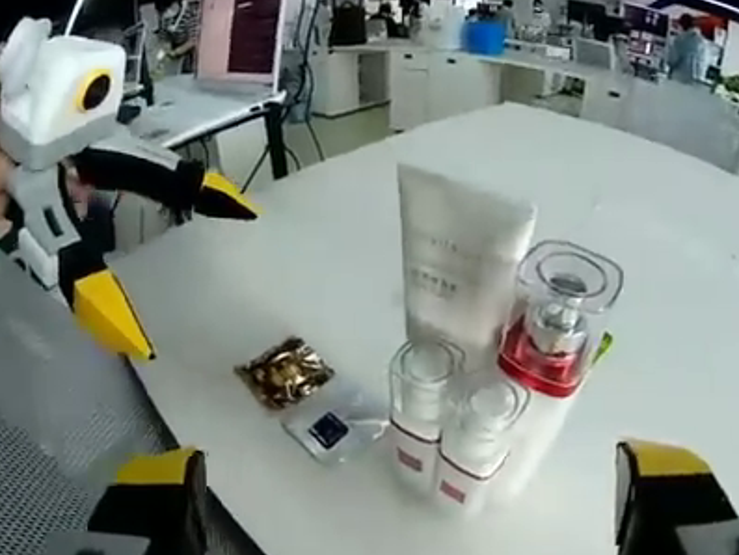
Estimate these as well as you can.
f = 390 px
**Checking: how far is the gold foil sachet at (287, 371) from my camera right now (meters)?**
0.308

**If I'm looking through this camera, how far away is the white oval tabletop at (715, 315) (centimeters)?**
30.7

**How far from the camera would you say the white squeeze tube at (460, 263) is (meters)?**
0.151

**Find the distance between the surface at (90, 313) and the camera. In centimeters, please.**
13.5

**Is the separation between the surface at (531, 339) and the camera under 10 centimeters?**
nope

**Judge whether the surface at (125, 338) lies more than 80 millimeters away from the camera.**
yep

